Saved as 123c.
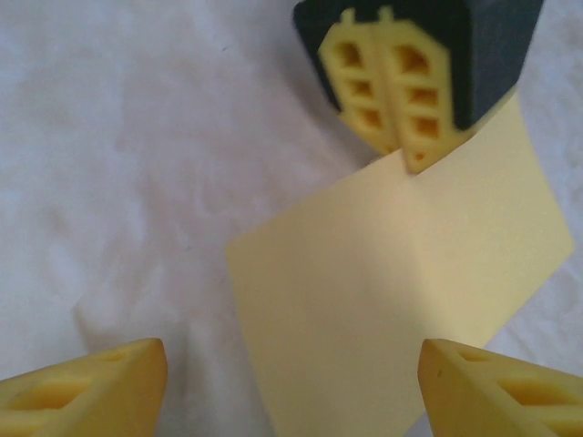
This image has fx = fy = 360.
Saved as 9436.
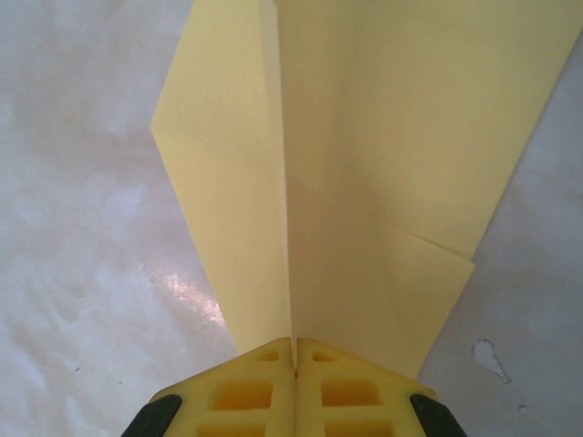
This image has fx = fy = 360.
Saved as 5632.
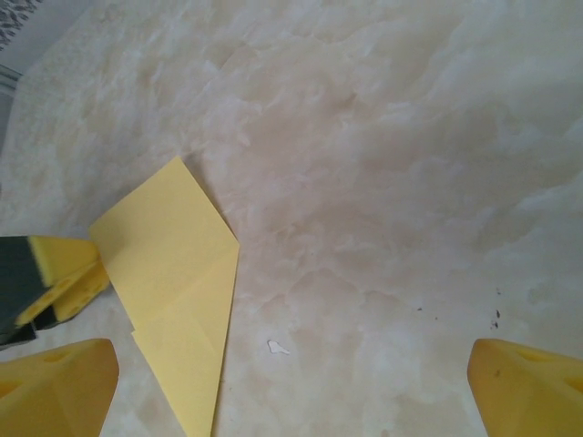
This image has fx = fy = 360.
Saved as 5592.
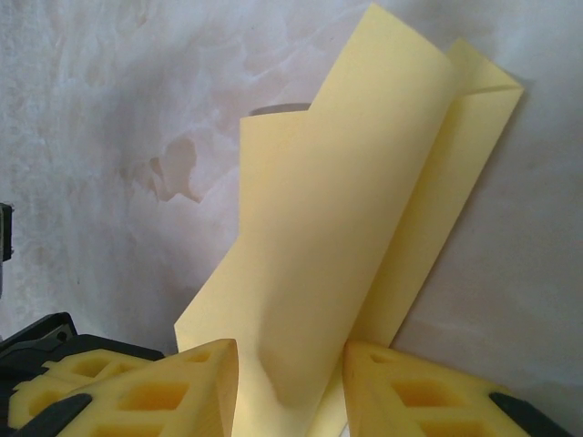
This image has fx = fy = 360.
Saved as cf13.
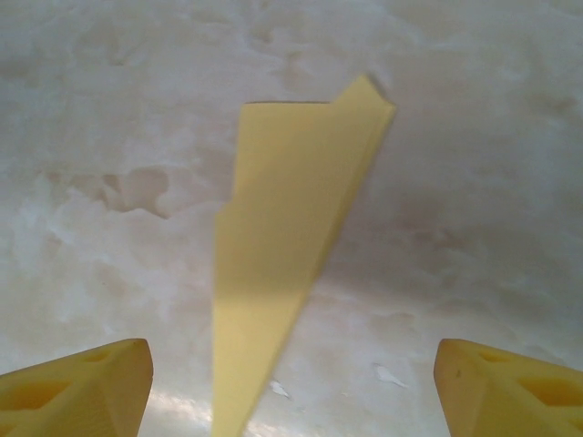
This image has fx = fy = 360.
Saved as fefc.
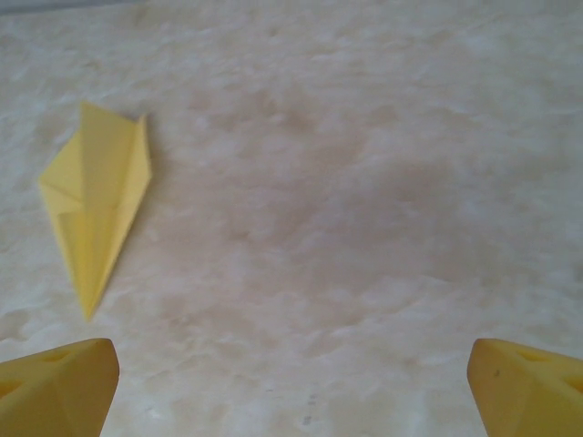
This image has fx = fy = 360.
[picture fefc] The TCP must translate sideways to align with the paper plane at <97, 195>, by 7in left.
